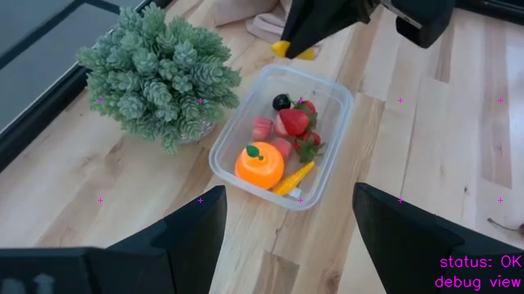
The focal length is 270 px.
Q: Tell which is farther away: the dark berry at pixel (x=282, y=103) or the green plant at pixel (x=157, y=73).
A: the dark berry
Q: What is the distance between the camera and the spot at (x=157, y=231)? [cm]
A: around 6.7 centimetres
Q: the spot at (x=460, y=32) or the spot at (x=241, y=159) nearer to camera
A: the spot at (x=241, y=159)
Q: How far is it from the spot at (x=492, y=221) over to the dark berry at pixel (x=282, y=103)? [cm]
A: around 29.2 centimetres
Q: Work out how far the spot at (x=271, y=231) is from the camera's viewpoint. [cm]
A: around 29.5 centimetres
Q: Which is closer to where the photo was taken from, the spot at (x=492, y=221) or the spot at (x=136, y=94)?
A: the spot at (x=136, y=94)
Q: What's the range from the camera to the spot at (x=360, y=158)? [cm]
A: around 34.5 centimetres
